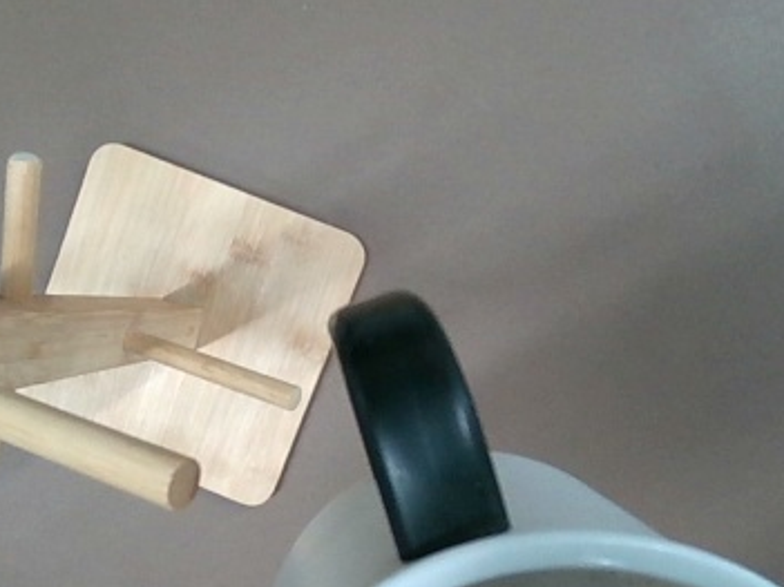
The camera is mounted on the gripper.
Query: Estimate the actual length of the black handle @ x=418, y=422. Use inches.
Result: roughly 1.5 in
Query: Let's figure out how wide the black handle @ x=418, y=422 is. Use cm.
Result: roughly 1.6 cm
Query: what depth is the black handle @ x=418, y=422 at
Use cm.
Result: roughly 12.0 cm
